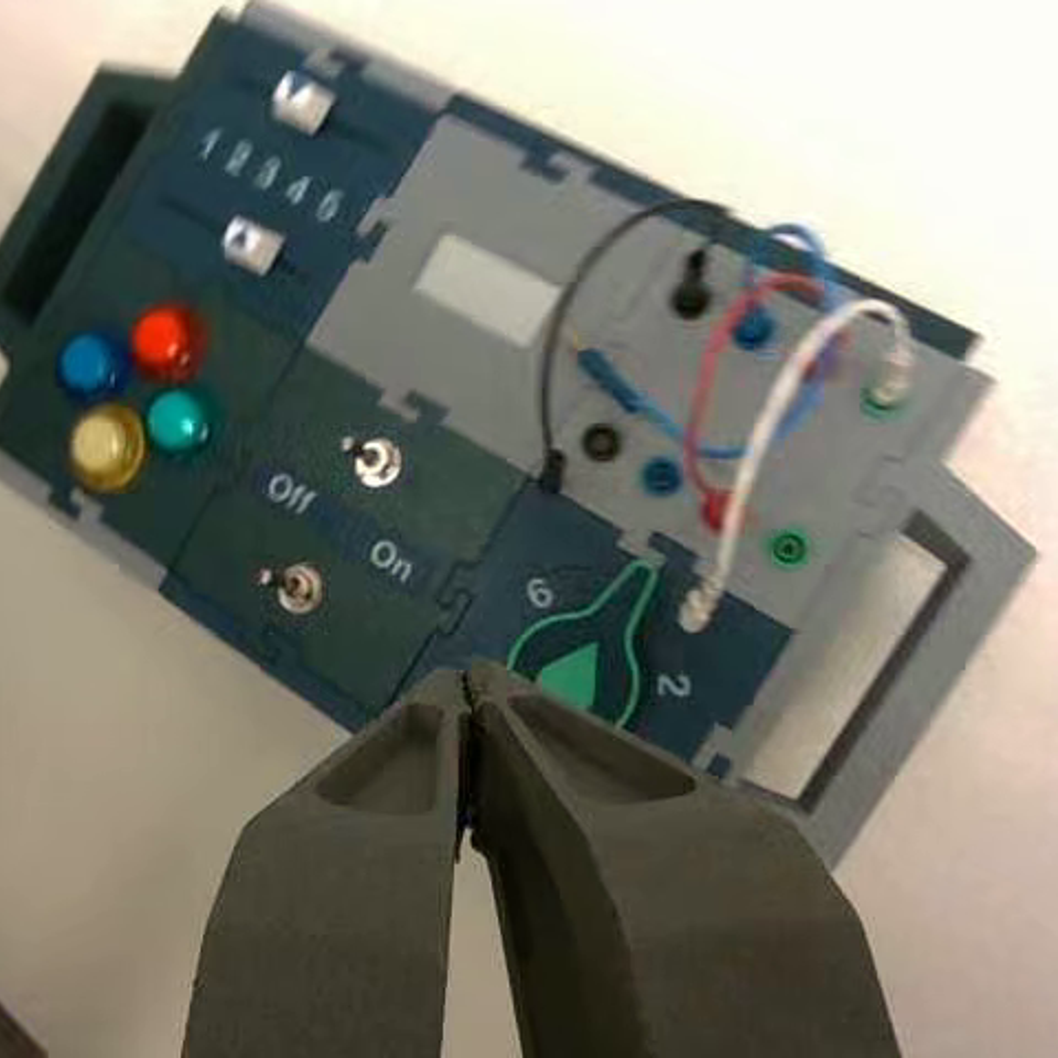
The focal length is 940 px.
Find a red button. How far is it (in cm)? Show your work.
Position in the image: (164, 340)
Opposite edges: (167, 305), (167, 382)
Size in pixels = 382 − 305 = 77 px
Actual size ≈ 2.9 cm
Distance from the camera = focal length × actual size / size in pixels = 940 × 2.9 / 77 = 35.4 cm
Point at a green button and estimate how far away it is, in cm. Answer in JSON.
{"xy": [177, 419], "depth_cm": 35.1}
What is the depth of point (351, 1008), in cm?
6.9
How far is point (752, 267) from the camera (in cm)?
30.8
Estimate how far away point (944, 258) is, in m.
0.344
